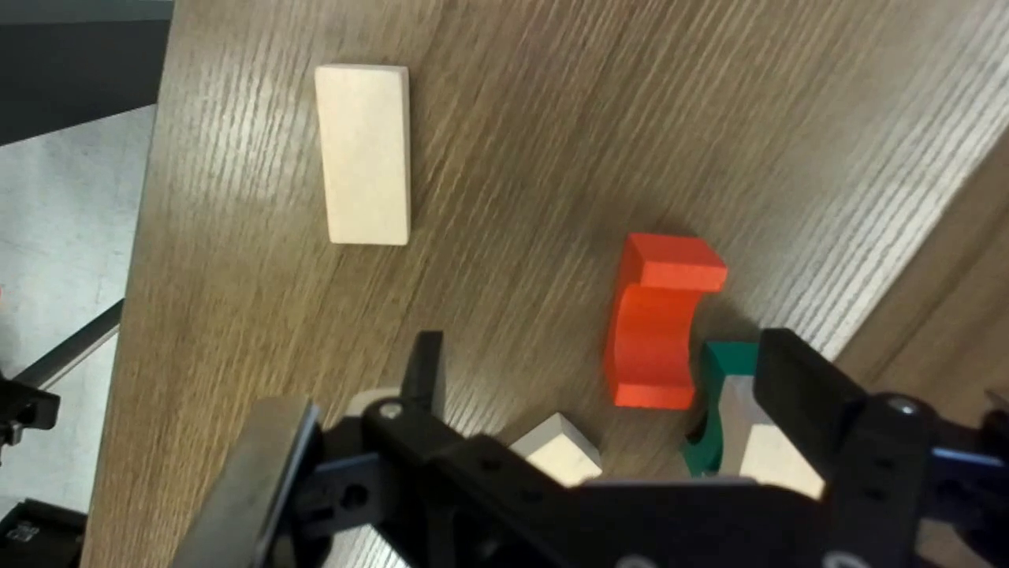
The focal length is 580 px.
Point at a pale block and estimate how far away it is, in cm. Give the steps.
Position in the image: (366, 153)
Endpoints: (361, 65), (364, 244)
Span in pixels = sqrt((364 - 361)**2 + (244 - 65)**2) = 179 px
Actual span ~ 6.0 cm
Depth = focal length * actual span / span in pixels = 580 * 6.0 / 179 = 19.4 cm
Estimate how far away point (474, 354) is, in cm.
24.4
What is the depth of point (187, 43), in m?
0.192
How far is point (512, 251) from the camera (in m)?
0.225
